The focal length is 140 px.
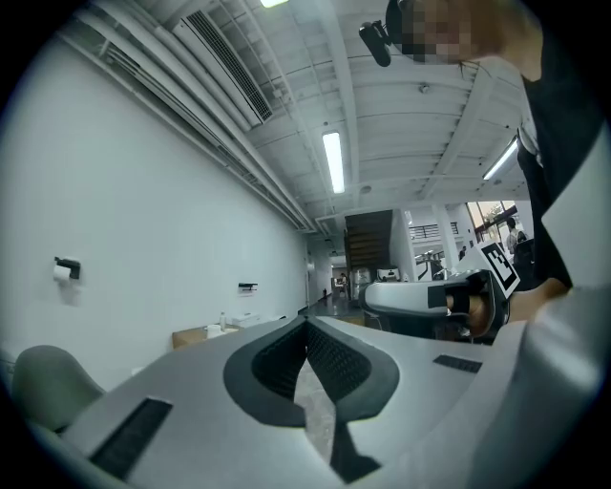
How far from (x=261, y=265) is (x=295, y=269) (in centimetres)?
142.2

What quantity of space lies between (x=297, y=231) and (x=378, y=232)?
227.5cm

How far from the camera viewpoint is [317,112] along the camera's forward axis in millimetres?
1293

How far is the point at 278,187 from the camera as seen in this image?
7.513 feet

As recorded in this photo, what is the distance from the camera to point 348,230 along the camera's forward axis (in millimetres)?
3873

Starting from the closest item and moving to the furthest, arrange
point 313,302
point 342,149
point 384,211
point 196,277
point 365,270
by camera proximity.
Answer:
1. point 196,277
2. point 342,149
3. point 384,211
4. point 365,270
5. point 313,302

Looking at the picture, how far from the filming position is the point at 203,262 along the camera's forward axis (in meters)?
1.277

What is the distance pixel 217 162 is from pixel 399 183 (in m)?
3.152

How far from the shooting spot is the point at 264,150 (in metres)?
1.808

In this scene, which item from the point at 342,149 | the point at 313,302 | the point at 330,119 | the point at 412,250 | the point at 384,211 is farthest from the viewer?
the point at 313,302

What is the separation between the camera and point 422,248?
382.9 cm

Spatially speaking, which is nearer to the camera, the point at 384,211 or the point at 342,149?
the point at 342,149

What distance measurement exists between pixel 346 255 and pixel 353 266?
0.427 meters

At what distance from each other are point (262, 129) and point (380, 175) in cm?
206.7

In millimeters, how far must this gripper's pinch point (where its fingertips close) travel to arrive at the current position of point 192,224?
1540

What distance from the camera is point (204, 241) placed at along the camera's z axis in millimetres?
1317

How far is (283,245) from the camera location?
3.047 m

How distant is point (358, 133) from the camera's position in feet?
5.046

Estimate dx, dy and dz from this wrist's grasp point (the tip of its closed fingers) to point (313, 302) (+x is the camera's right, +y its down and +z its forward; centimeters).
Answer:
(35.1, 178.0, 438.3)

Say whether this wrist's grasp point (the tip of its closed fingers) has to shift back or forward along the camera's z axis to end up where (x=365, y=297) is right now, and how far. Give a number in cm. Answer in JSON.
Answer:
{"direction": "forward", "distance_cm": 2.3}

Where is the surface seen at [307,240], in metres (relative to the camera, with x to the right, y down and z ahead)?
(0.171, -0.174, 4.598)

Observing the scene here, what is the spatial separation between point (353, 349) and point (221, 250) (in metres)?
1.733

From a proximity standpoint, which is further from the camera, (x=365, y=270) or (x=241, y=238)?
(x=365, y=270)

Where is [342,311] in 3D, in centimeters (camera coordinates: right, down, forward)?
(96.1, 160.4, 326.0)

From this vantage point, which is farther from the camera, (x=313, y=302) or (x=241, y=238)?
(x=313, y=302)

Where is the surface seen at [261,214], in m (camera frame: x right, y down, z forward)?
(-0.702, -0.531, 2.376)

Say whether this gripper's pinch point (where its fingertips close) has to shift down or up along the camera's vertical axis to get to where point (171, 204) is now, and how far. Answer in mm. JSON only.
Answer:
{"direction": "up", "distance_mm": 411}
